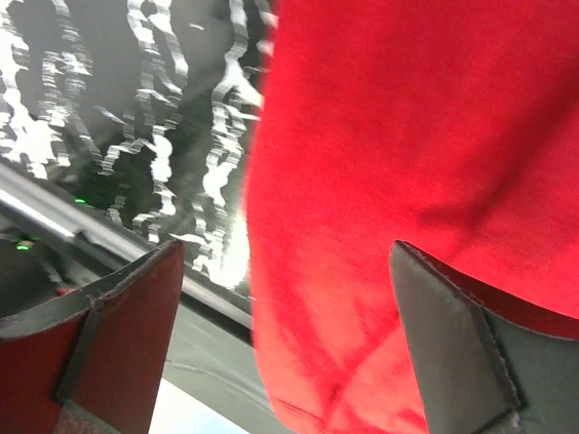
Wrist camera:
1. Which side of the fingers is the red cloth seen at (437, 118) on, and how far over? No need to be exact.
right by 5 centimetres
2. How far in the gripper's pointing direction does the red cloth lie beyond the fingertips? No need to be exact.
3 centimetres
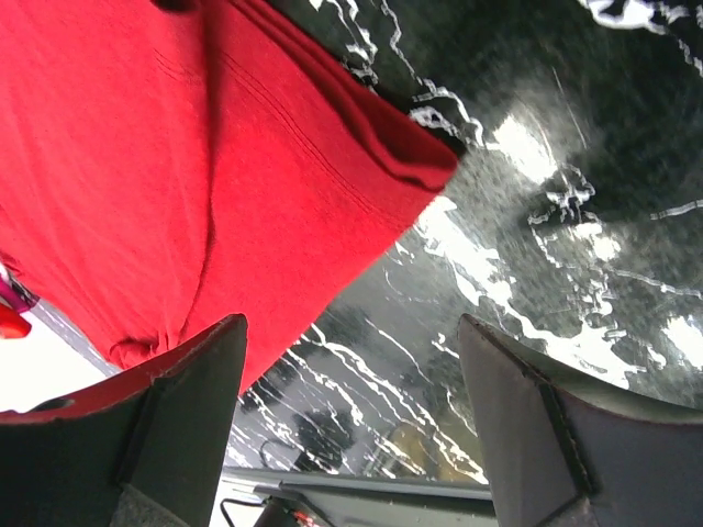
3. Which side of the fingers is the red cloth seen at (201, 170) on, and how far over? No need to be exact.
left by 7 centimetres
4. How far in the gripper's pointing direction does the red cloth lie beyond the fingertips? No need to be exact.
9 centimetres
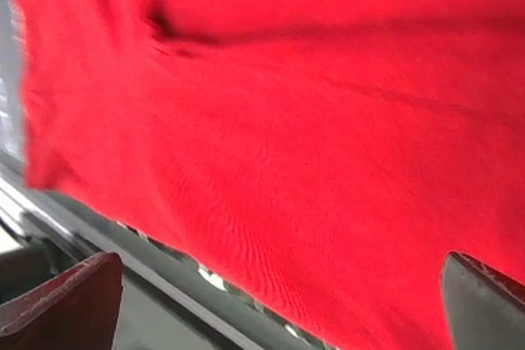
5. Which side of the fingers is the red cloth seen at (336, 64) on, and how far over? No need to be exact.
right by 2 centimetres
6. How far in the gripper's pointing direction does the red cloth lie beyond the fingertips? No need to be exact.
9 centimetres
